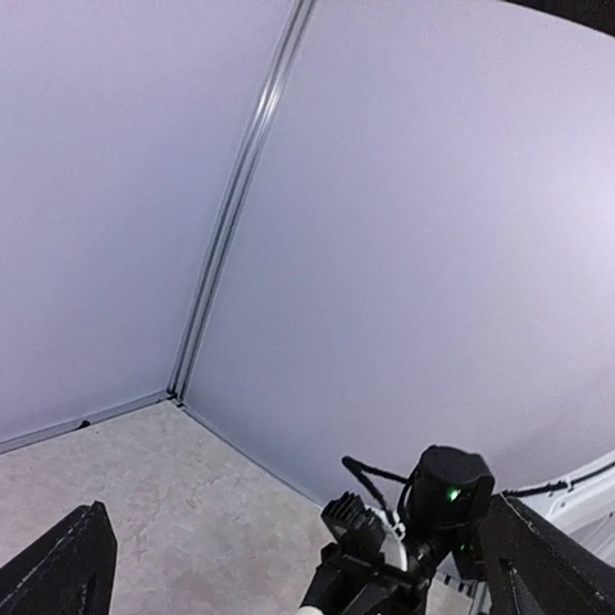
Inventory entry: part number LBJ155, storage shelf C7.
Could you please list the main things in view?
Pale wall panels, corner strip, beige surface, black device, cables, gripper fingers
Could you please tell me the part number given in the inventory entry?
The part number is LBJ155.
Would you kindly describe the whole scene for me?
The view is tilted and shows the corner of an enclosure with plain, pale walls and a mottled beige surface below. At the lower right is a black mechanical device with cables and a small green light. Dark gripper parts show at the bottom left and right edges.
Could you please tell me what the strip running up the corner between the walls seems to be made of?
Shiny metal, possibly aluminium
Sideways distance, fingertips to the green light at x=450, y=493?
Compared with the fingertips, the green light at x=450, y=493 sits off to the side by 13.3 cm right.
